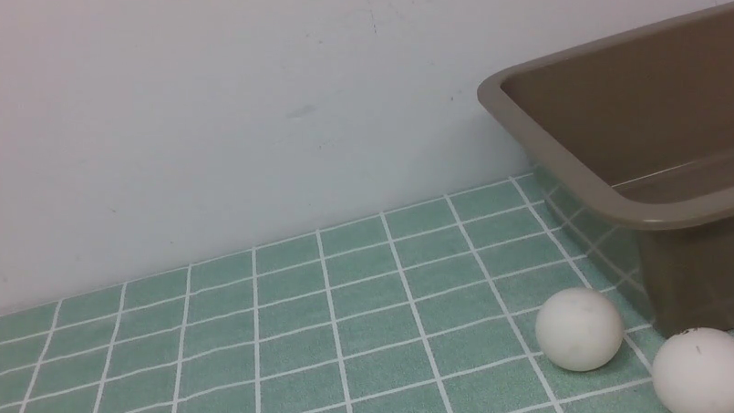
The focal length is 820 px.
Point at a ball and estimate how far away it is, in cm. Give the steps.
Pixel: (579, 328)
Opposite edges: (548, 299), (609, 360)
Apparent size = √((609 − 548)² + (360 − 299)²) = 86 px
Real size ≈ 4.0 cm
Depth = focal length × real size / apparent size = 820 × 4.0 / 86 = 38.1 cm
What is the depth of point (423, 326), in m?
0.462
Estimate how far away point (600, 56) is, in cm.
50.7
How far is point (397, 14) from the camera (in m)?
0.534
